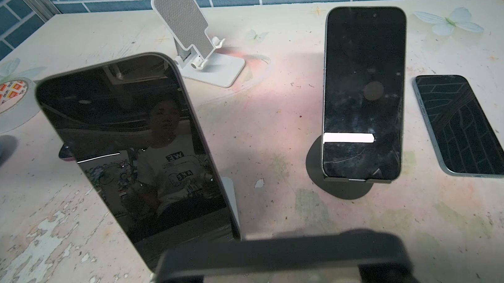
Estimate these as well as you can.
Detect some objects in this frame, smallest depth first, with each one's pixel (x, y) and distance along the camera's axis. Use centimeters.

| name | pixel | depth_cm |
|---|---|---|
| black smartphone | [131, 124] | 12.1 |
| black smartphone | [364, 70] | 19.1 |
| black phone stand | [348, 190] | 24.0 |
| blue object | [78, 7] | 55.9 |

